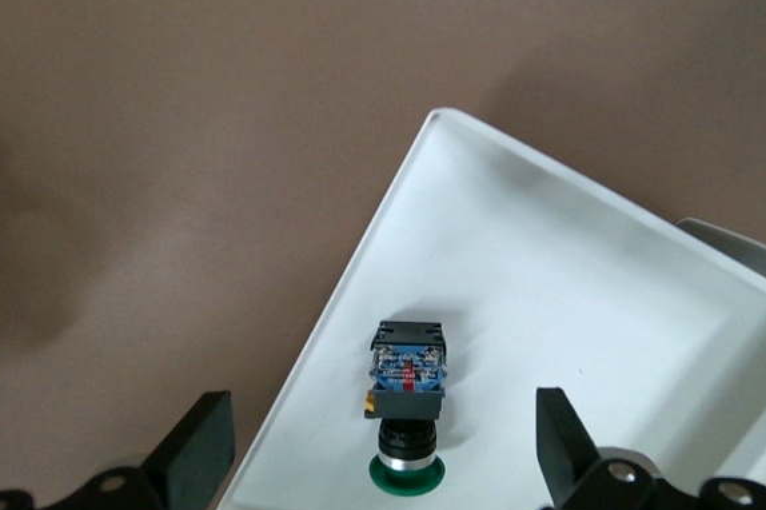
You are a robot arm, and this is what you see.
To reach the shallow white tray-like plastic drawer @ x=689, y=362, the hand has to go right.
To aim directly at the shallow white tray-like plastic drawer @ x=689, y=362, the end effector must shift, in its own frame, down.
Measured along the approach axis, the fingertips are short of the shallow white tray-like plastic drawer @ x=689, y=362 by 9.8 centimetres.
